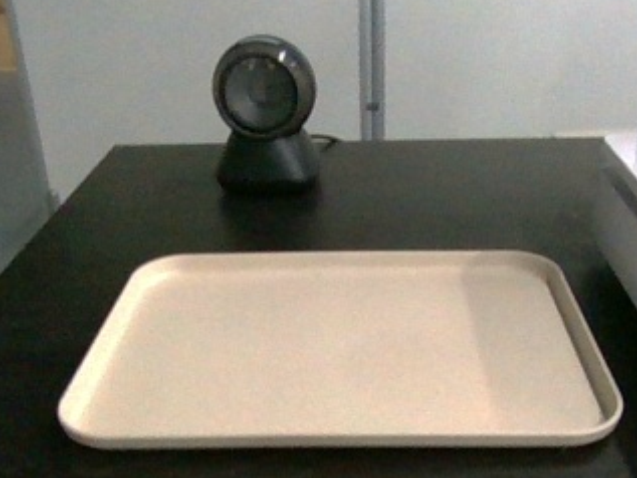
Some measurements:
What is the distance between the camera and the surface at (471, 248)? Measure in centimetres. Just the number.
62.3
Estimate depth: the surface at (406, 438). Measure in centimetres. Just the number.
39.9
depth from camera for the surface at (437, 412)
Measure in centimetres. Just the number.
42.8
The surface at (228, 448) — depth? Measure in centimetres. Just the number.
41.5
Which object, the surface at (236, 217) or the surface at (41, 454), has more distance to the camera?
surface at (236, 217)
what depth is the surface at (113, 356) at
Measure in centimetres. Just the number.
49.7
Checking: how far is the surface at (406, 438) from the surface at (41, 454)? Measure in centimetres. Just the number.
19.0
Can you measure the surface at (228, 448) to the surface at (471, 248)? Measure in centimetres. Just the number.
28.5
